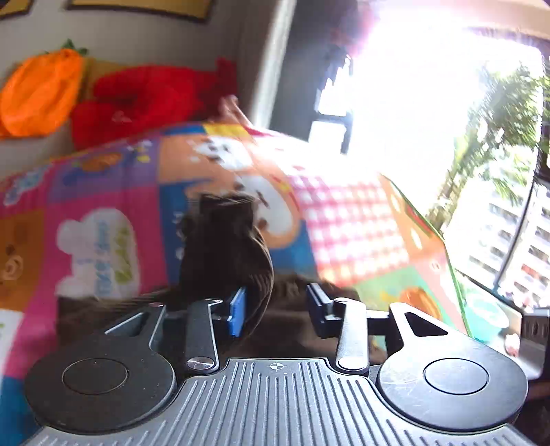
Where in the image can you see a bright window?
(430,137)

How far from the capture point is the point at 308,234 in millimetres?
364

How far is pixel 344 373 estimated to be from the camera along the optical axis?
6.0cm

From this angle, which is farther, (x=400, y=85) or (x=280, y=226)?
(x=400, y=85)

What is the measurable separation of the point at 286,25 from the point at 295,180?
61.5cm

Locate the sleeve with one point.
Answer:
(227, 247)

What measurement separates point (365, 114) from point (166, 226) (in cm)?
262.8

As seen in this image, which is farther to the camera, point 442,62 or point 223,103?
point 442,62

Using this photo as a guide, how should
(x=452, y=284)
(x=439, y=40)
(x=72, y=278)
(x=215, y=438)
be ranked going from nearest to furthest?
1. (x=215, y=438)
2. (x=72, y=278)
3. (x=452, y=284)
4. (x=439, y=40)

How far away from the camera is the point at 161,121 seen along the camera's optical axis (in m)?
0.603

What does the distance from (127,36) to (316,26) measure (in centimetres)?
78.6

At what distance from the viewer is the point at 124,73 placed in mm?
600

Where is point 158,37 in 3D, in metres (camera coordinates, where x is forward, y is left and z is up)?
(0.766, 0.477, 0.799)

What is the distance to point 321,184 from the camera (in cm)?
41.3

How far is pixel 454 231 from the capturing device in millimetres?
1944

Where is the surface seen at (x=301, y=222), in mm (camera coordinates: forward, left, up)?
(367, -38, 13)

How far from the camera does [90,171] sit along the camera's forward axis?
0.325 meters

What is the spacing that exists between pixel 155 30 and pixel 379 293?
1190mm

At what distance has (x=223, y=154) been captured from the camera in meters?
0.417
